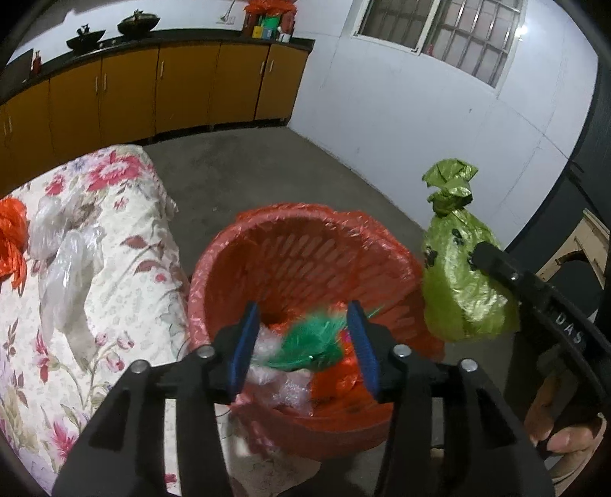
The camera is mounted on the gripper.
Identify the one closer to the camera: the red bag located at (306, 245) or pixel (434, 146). Going with the red bag located at (306, 245).
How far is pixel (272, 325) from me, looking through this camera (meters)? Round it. 0.41 meters.
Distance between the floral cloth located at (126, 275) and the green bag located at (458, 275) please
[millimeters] That's roughly 278 millimeters.
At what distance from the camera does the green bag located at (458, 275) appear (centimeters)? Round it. The camera is 13 centimeters from the green bag located at (458, 275).
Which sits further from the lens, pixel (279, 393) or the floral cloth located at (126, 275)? Pixel (279, 393) lies farther out.
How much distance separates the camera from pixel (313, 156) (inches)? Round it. 63 inches.
